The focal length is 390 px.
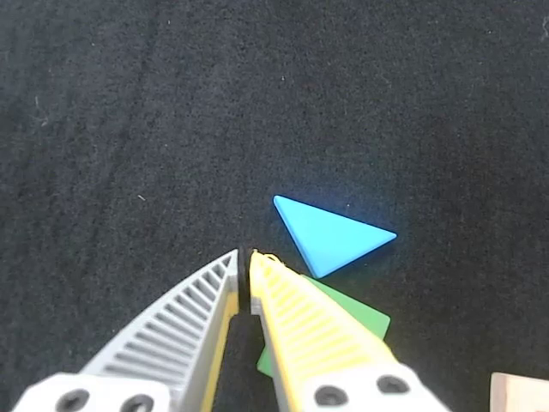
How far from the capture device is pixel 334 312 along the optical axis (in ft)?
0.311

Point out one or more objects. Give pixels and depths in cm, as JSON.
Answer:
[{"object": "blue triangle", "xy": [329, 237], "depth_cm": 14.0}]

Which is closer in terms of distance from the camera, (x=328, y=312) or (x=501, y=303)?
(x=328, y=312)

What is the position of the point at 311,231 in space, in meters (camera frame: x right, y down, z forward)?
(0.017, 0.011, 0.141)

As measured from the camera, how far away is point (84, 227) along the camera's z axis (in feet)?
0.474

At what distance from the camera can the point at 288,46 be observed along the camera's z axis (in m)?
0.167

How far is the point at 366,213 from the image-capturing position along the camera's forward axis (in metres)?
0.150

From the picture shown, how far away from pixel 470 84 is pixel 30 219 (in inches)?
7.21

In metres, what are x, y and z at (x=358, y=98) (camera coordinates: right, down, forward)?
(0.039, -0.043, 0.162)

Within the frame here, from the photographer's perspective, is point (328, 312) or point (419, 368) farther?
point (419, 368)

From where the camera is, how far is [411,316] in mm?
141

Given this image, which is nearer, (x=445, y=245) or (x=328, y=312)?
(x=328, y=312)

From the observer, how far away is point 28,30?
164 millimetres

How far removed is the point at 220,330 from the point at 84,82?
0.384 feet

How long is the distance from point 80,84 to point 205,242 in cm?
8.3

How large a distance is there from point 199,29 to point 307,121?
0.202 feet

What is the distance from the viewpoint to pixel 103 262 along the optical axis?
142 mm

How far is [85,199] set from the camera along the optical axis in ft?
0.483
